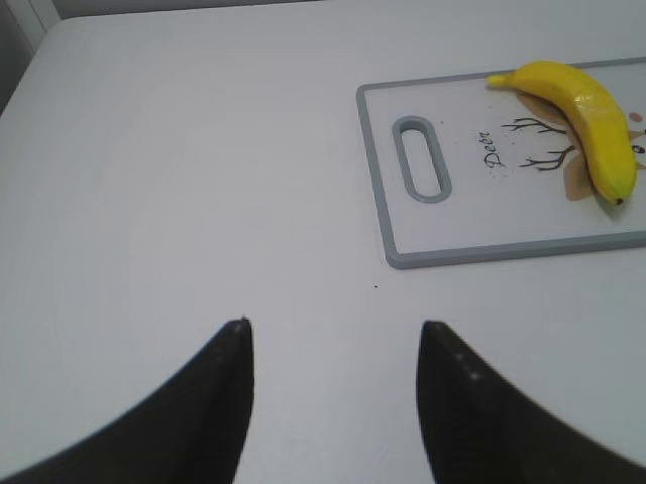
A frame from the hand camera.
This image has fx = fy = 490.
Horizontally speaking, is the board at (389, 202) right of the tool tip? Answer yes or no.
Yes
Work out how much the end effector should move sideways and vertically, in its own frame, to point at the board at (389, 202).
Right 0.051m; down 0.057m.
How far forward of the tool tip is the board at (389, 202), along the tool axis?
About 0.309m.
